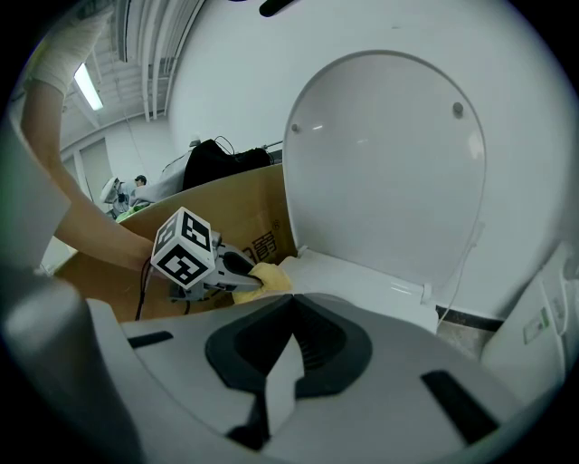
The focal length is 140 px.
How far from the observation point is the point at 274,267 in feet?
0.86

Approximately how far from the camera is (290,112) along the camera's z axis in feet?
0.75

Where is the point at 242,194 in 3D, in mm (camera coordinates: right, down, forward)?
(-130, -89, 330)

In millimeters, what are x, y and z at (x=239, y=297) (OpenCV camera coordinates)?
(-116, 147, 266)

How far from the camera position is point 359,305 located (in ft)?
0.70

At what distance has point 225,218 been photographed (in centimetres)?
31.5

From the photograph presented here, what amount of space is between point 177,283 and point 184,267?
0.03 meters

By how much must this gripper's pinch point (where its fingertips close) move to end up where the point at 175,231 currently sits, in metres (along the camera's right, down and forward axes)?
(-0.131, -0.051, 0.026)

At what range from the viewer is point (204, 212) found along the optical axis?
0.27 m

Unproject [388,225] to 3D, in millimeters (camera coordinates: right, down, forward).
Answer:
(157, -7, 198)

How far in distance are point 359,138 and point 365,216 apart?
128 millimetres

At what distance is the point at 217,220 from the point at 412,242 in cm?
39.3

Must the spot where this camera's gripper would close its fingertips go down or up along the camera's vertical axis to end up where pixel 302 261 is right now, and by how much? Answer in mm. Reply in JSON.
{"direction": "down", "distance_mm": 26}

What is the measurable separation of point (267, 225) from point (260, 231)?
3.1 centimetres

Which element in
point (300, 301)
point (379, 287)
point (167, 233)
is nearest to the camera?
point (300, 301)

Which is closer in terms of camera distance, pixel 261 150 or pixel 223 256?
pixel 223 256

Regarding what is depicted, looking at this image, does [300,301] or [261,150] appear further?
[261,150]

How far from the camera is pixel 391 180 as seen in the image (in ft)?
0.56

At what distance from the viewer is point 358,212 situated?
0.23 metres

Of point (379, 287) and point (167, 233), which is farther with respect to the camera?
point (379, 287)

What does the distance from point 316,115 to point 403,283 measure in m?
0.35

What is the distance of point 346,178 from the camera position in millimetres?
219

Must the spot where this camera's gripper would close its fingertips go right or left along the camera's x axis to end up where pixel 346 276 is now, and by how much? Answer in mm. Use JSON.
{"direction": "right", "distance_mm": 117}

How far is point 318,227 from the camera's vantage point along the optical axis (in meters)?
0.30

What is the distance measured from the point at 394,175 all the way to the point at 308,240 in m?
0.23

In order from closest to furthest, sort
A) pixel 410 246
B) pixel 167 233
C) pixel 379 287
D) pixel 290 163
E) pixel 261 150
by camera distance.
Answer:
1. pixel 167 233
2. pixel 410 246
3. pixel 379 287
4. pixel 290 163
5. pixel 261 150

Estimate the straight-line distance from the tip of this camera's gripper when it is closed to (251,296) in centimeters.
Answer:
19.7
